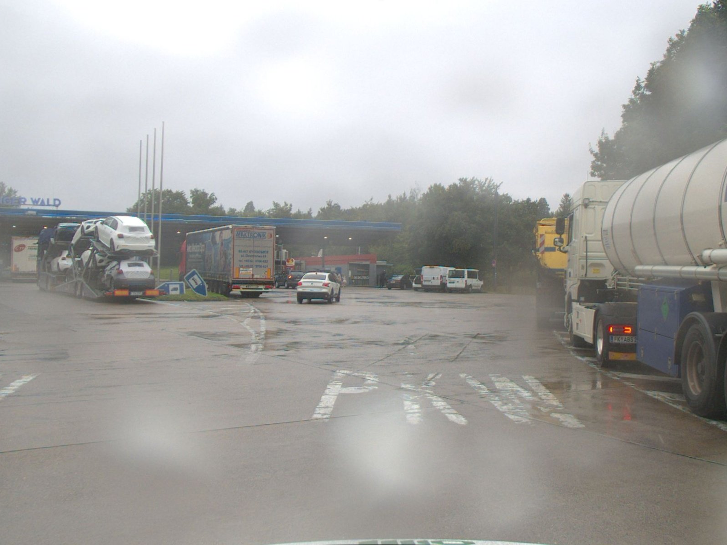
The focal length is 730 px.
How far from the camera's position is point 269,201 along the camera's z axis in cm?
4237

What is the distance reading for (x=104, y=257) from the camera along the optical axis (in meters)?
34.1

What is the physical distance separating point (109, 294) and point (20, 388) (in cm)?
2266

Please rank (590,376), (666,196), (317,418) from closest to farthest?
(317,418) < (666,196) < (590,376)

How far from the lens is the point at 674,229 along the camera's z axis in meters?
9.71

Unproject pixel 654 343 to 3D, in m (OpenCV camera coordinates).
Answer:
(4.10, 0.95, 10.28)

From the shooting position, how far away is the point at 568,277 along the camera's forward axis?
57.5 ft

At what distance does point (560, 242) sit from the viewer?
828 inches

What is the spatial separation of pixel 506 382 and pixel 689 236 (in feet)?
9.94

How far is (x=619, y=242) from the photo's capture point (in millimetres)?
12792

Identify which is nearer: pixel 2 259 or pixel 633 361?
pixel 633 361

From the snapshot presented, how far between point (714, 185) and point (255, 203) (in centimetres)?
3557

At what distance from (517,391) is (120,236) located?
25636 millimetres

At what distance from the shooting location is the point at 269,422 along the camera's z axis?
24.1 ft

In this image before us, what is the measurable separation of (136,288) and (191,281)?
20.7 feet

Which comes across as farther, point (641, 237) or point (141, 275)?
point (141, 275)

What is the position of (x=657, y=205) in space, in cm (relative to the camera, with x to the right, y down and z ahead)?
(426, -92, 1054)

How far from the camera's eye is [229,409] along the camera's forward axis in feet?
25.7

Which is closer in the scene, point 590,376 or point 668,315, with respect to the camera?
point 668,315

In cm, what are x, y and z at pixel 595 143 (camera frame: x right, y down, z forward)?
(1636, -862, 5126)

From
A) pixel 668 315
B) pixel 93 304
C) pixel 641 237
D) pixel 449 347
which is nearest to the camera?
pixel 668 315

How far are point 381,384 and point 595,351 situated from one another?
14.7 feet

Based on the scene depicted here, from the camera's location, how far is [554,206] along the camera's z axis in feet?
69.3
